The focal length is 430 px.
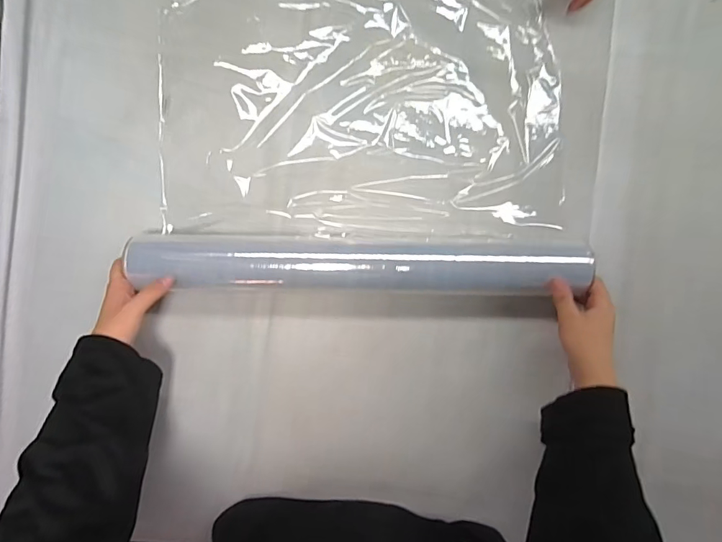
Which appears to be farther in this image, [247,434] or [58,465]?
[247,434]

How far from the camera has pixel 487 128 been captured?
52.4cm

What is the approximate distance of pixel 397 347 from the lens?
20.97 inches

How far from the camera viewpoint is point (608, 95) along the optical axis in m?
0.526

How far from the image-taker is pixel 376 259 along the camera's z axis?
0.462 metres

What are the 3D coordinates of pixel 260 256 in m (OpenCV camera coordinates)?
(-0.110, -0.016, 0.470)

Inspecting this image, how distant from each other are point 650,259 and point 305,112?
18.42 inches

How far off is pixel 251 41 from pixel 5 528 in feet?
1.703

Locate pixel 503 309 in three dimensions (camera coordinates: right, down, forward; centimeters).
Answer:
(17.5, 4.7, 52.6)

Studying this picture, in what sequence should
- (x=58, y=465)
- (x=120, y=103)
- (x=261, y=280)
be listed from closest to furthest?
(x=58, y=465) < (x=261, y=280) < (x=120, y=103)

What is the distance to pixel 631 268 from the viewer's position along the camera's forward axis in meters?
0.535

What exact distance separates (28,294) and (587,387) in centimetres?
64.7

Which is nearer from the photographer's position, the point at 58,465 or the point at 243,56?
the point at 58,465

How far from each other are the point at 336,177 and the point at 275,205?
0.266 ft

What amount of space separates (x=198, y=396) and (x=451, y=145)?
43.4 cm

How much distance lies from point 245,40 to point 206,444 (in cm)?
49.1

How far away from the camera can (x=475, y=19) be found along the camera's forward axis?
505 mm

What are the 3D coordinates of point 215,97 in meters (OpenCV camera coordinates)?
(-0.177, -0.210, 0.519)

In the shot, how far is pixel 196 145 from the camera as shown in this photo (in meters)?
0.520

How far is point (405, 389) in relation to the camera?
0.529m

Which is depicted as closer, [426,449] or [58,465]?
[58,465]

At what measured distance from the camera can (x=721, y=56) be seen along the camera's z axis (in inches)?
20.55

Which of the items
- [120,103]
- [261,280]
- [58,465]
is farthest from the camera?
[120,103]
